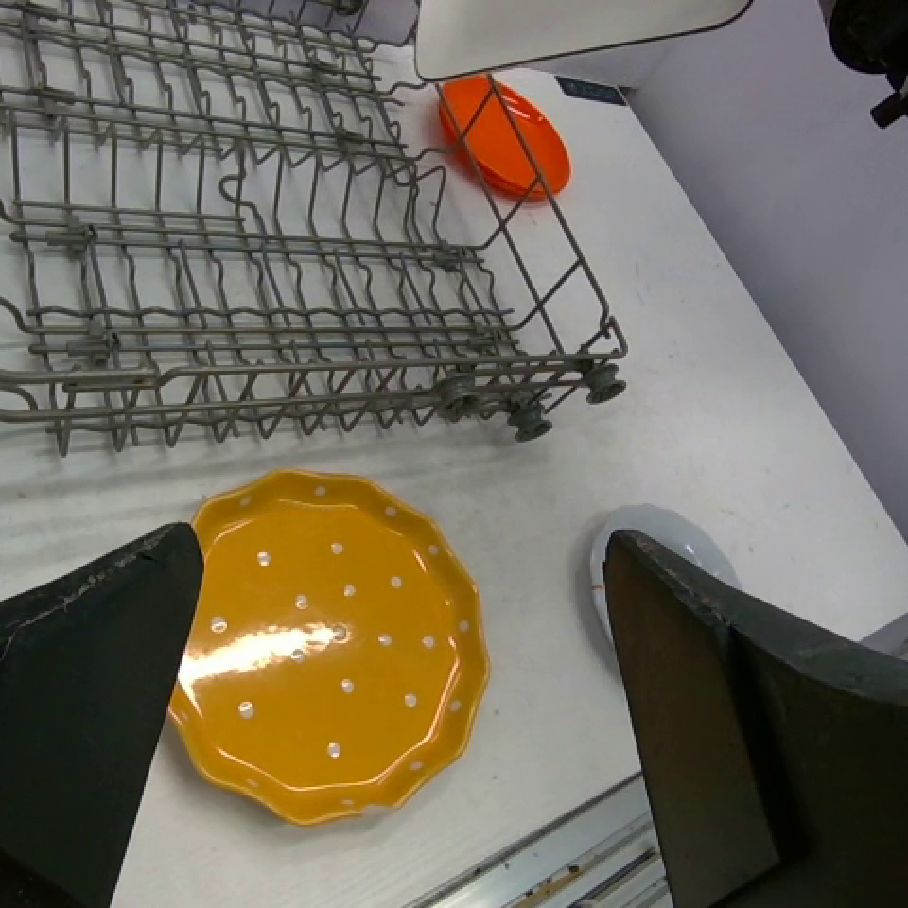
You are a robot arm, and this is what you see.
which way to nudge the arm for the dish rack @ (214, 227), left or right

left

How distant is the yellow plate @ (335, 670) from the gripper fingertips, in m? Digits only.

0.287

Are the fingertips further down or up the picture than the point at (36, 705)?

up

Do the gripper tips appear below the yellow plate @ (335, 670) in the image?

no

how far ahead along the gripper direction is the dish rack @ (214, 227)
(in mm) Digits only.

380

